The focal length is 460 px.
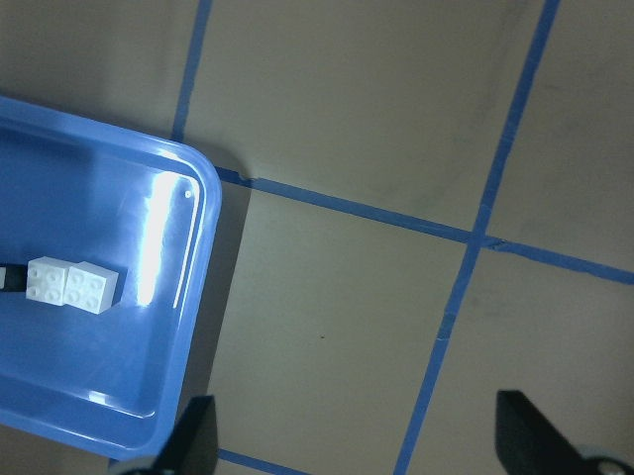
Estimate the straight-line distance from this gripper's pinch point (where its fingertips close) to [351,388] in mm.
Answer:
232

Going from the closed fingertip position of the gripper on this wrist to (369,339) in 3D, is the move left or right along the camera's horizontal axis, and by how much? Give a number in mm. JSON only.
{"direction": "right", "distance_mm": 29}

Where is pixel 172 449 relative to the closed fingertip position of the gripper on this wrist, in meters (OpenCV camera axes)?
(-0.048, -0.005, -0.047)

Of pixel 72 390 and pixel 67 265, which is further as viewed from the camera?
pixel 72 390

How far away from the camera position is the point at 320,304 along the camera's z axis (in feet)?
1.219

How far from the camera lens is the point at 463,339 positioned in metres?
0.365

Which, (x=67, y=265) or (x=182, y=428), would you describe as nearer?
(x=182, y=428)

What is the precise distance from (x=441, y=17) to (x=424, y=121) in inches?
2.85

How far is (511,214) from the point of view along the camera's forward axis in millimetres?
345

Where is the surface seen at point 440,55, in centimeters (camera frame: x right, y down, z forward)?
(8.7, -13.1, 33.1)

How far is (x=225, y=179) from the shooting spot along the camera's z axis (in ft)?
1.186

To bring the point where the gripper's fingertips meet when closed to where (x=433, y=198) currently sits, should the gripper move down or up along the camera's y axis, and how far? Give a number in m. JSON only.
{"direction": "up", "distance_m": 0.087}

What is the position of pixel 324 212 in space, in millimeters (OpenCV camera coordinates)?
(4, -20, 358)

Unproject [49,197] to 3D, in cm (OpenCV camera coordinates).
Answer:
(-22.1, -3.3, 37.6)

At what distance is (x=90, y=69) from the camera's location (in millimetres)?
357

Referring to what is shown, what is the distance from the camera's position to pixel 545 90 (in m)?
0.328

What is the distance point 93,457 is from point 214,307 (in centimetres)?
19.1

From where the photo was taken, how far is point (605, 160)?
33.2 centimetres

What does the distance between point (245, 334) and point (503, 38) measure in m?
0.299

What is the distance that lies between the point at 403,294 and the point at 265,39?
220mm

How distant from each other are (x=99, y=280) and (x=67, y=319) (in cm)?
6.3

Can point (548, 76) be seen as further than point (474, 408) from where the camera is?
No

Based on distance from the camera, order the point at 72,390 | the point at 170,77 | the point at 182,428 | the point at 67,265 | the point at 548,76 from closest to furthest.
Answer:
the point at 182,428, the point at 548,76, the point at 170,77, the point at 67,265, the point at 72,390

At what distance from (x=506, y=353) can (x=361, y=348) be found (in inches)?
4.51

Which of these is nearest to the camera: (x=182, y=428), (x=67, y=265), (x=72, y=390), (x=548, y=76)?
(x=182, y=428)

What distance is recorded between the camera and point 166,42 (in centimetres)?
34.8

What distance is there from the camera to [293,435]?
0.394 metres
